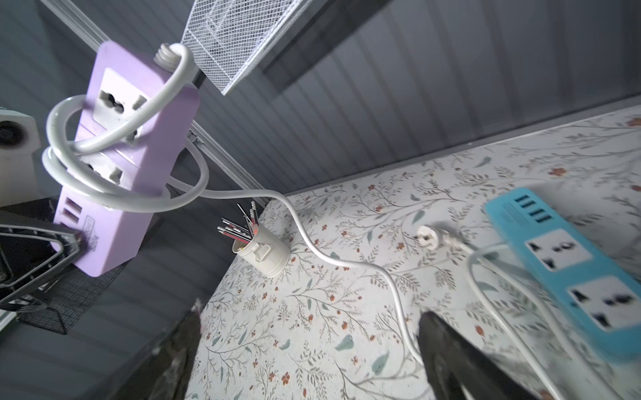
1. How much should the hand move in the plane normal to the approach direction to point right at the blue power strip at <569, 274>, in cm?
Right: 23.5 cm and down: 6.3 cm
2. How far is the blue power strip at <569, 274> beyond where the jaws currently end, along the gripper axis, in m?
0.093 m
